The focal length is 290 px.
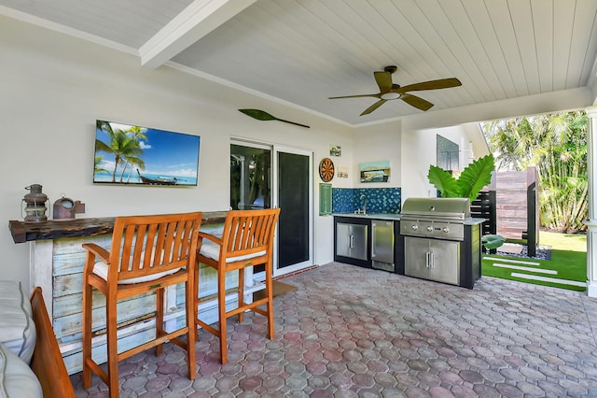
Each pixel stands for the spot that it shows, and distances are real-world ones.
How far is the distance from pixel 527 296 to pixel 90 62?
517cm

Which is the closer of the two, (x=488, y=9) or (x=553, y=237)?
(x=488, y=9)

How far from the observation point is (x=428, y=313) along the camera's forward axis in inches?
118

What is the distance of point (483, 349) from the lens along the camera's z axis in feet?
7.50

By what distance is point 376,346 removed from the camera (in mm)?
2352

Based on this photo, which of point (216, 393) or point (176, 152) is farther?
point (176, 152)

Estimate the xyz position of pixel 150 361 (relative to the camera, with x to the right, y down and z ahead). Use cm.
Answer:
(-108, 118, 213)

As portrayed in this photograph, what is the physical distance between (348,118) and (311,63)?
2.24 metres

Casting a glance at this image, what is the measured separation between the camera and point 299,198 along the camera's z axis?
185 inches

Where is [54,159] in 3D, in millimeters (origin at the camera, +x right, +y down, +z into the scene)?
(-1961, -319, 2350)

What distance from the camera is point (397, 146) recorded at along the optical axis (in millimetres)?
5086

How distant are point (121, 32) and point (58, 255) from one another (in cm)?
185

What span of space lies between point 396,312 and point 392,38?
2.63 meters

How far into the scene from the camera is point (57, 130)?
2.36 m

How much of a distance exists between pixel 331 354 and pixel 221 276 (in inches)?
40.7

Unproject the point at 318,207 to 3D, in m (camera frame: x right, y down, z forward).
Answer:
(0.34, 0.15, 4.94)

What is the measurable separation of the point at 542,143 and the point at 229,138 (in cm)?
968

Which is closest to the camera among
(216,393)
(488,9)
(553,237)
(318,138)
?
(216,393)

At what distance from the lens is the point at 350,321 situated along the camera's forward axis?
2795 mm

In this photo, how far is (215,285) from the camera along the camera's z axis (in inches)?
109

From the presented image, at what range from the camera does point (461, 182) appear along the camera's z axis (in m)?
5.00

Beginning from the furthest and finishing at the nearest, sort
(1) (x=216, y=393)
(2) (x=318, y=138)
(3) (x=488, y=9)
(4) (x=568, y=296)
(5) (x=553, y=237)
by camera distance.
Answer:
(5) (x=553, y=237) > (2) (x=318, y=138) > (4) (x=568, y=296) > (3) (x=488, y=9) > (1) (x=216, y=393)

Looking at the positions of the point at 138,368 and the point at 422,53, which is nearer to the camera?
the point at 138,368
